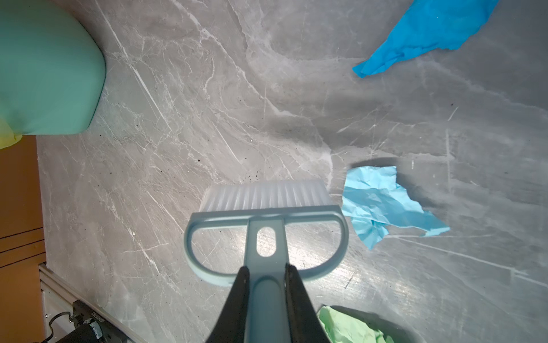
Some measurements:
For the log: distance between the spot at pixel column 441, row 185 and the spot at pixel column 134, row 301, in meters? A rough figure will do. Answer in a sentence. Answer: A straight line from the spot at pixel column 441, row 185 to the spot at pixel column 134, row 301 would be 0.51 meters long.
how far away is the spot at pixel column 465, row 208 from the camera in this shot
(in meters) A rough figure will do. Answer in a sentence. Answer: From the lens, the spot at pixel column 465, row 208 is about 0.16 meters away.
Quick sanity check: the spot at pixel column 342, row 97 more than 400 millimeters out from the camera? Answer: no
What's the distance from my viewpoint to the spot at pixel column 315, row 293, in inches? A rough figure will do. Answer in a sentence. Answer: The camera sees the spot at pixel column 315, row 293 at a depth of 9 inches.
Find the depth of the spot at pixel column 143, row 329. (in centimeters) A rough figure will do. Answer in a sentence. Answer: The range from the camera to the spot at pixel column 143, row 329 is 37 centimeters.
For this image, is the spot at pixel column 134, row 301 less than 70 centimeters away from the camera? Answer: yes
